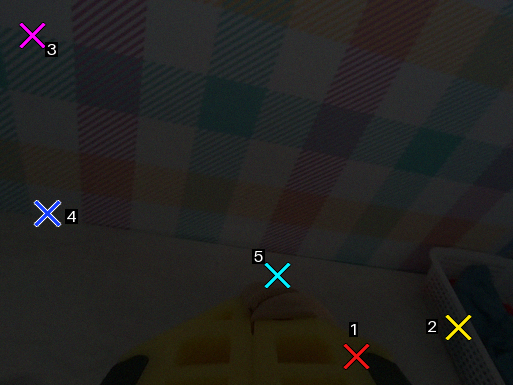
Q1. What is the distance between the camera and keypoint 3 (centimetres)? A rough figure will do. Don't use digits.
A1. Forty-one centimetres

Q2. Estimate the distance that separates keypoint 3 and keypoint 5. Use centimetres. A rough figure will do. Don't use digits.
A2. Fifty-five centimetres

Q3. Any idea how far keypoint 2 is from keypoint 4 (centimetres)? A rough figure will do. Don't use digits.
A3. Seventy-eight centimetres

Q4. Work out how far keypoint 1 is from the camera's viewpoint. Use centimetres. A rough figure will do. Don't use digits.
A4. Six centimetres

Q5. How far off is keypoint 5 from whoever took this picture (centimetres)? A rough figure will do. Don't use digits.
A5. Sixty-eight centimetres

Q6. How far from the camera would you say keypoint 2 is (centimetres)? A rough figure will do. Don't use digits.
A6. Sixty-two centimetres

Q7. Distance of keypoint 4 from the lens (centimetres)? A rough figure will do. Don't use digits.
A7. Sixty-one centimetres

